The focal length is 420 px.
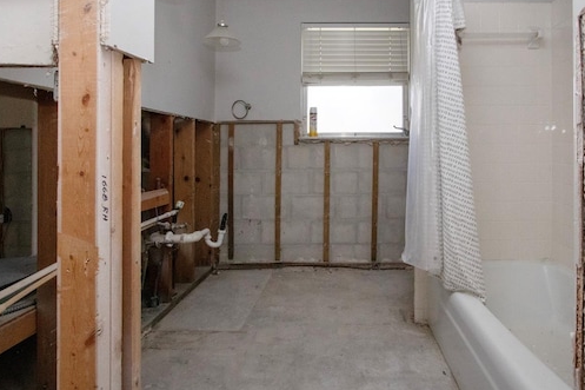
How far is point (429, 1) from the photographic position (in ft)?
8.09

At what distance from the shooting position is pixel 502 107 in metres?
2.83

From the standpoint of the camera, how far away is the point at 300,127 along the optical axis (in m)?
4.32

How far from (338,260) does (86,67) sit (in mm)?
3683

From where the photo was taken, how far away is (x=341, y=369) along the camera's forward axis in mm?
2214

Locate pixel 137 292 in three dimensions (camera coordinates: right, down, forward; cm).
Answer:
(-41, 26, 108)

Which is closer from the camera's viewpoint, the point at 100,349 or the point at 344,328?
the point at 100,349

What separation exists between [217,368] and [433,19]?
2.28m

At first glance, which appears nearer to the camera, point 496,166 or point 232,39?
point 496,166

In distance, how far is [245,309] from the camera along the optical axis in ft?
10.2

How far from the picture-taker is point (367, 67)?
14.2 ft

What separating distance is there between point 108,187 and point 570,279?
272 cm

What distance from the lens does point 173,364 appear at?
2.26 m

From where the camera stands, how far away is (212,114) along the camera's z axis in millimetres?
4293

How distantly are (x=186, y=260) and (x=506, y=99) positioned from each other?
109 inches

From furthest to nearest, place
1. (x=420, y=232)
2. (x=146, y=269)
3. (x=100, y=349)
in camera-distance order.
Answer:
1. (x=146, y=269)
2. (x=420, y=232)
3. (x=100, y=349)

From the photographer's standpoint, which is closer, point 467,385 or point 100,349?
point 100,349

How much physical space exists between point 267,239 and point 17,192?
7.42ft

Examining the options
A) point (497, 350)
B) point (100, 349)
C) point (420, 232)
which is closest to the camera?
point (100, 349)

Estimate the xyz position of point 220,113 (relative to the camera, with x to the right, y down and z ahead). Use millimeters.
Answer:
(-751, -847, 4361)

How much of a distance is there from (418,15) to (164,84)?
72.0 inches

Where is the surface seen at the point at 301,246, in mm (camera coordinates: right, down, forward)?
(97, 542, 4359)

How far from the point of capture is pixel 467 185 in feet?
7.72
